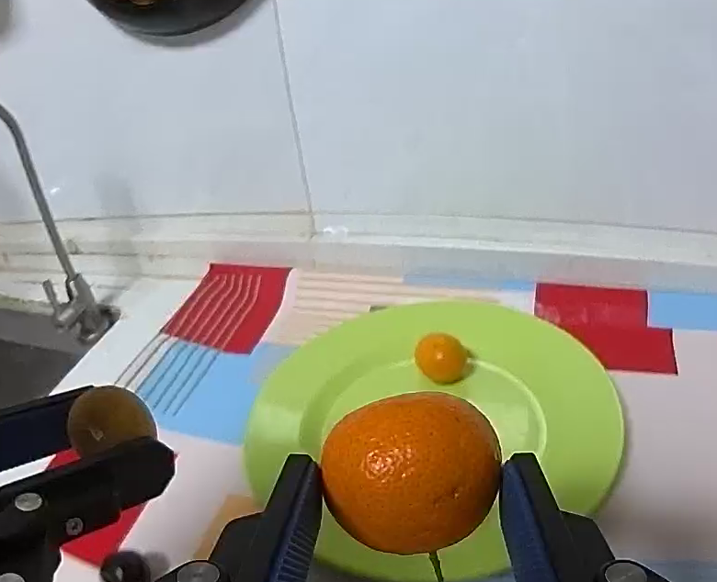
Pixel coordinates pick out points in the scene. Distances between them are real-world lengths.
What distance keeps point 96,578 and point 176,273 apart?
1.079 feet

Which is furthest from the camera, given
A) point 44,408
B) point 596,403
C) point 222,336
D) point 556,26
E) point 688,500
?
point 222,336

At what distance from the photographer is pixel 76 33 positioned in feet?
1.444

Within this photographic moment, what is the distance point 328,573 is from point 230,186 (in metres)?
0.338

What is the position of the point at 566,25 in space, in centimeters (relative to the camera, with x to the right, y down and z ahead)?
(13.1, -17.5, 32.1)

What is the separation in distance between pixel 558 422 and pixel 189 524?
8.60 inches

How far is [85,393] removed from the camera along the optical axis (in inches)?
6.20

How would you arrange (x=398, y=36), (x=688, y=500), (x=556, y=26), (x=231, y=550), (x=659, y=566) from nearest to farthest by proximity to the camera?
(x=231, y=550) < (x=659, y=566) < (x=688, y=500) < (x=556, y=26) < (x=398, y=36)

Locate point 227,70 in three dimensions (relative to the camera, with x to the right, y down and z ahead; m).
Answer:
(-0.106, -0.176, 0.419)

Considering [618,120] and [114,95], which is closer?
[618,120]

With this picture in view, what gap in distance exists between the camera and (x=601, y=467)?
0.259 m

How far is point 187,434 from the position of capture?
355mm

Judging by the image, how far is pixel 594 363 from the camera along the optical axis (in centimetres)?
32.2

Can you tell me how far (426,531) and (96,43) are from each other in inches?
19.82

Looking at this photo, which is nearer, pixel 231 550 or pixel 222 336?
pixel 231 550

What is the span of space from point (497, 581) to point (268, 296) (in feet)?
0.989

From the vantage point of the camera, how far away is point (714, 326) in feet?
1.153

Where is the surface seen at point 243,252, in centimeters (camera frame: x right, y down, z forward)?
(-10.3, -3.4, 49.7)

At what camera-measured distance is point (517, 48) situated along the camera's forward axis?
1.119ft

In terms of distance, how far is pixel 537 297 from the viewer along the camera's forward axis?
400 millimetres

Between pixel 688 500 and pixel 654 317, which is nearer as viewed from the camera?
pixel 688 500

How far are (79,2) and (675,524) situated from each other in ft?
1.951

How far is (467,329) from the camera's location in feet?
1.241
